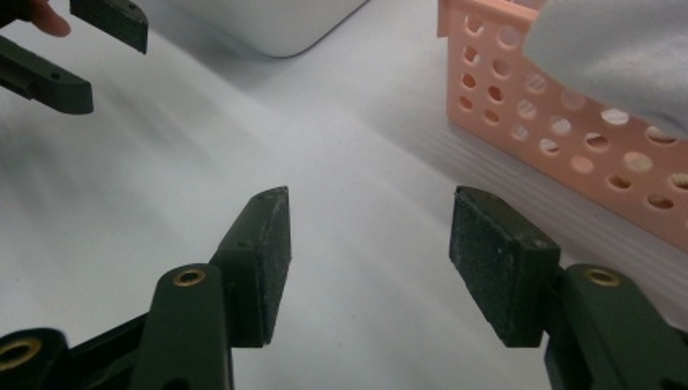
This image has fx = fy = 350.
**Question:** how far is it point x=463, y=86 to point x=438, y=267
a. 9 cm
b. 4 cm
c. 18 cm
**Answer:** a

**Question:** I'm trying to figure out how much farther back point x=369, y=186 is than point x=438, y=267. Any idea?
a. 6 cm
b. 3 cm
**Answer:** b

**Question:** Which sits further from the lens, point x=281, y=150 or point x=481, y=44?
a. point x=281, y=150
b. point x=481, y=44
**Answer:** a

**Question:** Judging by depth only, is point x=83, y=332 nearer to the viewer than point x=563, y=153?
a. No
b. Yes
**Answer:** a

**Question:** Could you estimate how far point x=463, y=86 is from the camera?
a. 17 cm
b. 25 cm
**Answer:** a

**Question:** need distance point x=83, y=332 to point x=281, y=150
a. 14 cm
b. 22 cm
c. 35 cm
**Answer:** a

